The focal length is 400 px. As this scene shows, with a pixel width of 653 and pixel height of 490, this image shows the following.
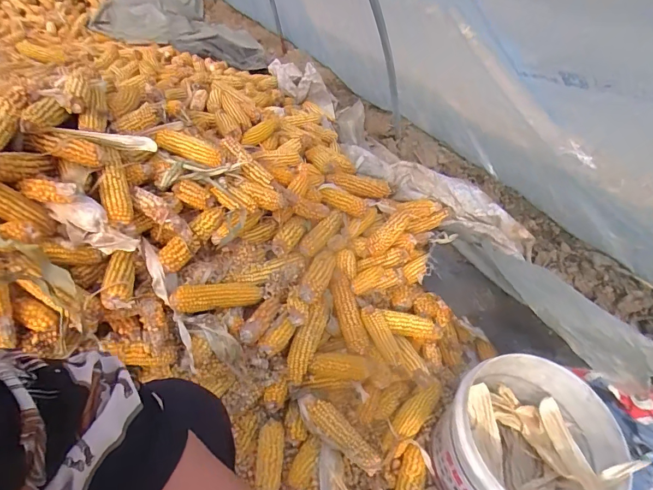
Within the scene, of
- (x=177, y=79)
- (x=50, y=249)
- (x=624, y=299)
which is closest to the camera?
(x=50, y=249)

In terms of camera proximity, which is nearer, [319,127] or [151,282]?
[151,282]

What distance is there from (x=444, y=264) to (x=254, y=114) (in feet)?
2.257

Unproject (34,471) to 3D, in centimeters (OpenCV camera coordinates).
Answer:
(-18.2, 14.1, 24.6)

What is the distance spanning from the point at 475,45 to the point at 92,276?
1.642 m

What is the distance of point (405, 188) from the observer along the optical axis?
1205 mm

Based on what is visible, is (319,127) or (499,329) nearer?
(499,329)

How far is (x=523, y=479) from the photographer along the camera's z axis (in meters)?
0.711

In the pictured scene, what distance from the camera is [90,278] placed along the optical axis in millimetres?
721

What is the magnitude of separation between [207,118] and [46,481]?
100.2 cm

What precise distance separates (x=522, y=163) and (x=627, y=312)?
0.664m

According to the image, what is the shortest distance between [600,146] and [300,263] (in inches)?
57.36

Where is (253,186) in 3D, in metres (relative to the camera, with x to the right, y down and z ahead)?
(-0.162, -0.129, 0.878)

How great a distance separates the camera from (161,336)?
2.390 feet

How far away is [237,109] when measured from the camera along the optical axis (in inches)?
45.70

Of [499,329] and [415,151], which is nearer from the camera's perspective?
[499,329]

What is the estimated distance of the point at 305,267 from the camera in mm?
911

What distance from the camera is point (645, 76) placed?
1.235m

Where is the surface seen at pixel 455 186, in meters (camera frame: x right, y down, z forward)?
(0.384, -0.174, 1.196)

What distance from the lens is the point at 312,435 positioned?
0.813 m

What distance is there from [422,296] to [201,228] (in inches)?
21.88

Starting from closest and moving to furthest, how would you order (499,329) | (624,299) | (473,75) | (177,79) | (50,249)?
(50,249), (499,329), (624,299), (177,79), (473,75)

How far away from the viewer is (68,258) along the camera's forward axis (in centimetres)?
68.6
